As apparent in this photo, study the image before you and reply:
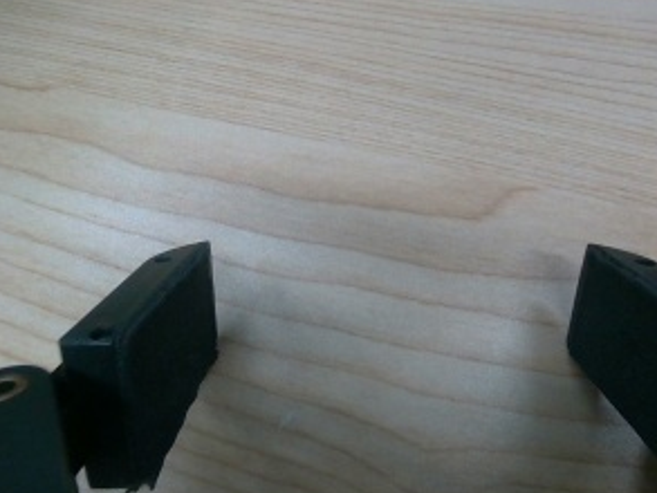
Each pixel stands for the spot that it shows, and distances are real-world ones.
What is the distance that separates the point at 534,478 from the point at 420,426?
2.3cm

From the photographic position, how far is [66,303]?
0.360ft

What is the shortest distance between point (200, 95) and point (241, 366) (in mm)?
80

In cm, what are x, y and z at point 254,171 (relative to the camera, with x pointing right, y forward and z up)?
(-1.9, 12.6, 1.9)

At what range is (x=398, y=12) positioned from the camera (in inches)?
6.11

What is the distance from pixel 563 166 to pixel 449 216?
34mm

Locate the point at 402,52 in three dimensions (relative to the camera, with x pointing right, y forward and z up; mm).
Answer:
(22, 146, 58)

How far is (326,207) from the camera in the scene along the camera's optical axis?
120 millimetres

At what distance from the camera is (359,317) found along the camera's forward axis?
0.106 m

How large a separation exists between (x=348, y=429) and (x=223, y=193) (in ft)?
0.210

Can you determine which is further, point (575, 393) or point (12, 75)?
point (12, 75)

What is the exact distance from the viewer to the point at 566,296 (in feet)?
0.347

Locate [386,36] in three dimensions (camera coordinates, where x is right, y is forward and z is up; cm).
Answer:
(1.8, 14.9, 6.4)

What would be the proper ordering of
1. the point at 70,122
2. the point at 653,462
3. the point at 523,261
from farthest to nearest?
1. the point at 70,122
2. the point at 523,261
3. the point at 653,462

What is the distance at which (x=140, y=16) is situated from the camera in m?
0.158

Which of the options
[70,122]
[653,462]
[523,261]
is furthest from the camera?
[70,122]

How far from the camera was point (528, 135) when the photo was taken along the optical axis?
0.422ft

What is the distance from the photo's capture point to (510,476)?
0.089m

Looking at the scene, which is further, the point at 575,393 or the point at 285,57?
the point at 285,57

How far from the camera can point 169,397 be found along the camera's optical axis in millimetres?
73

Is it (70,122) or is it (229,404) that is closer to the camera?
(229,404)

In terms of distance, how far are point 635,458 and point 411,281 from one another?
55 mm

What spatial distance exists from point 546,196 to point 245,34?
101 millimetres
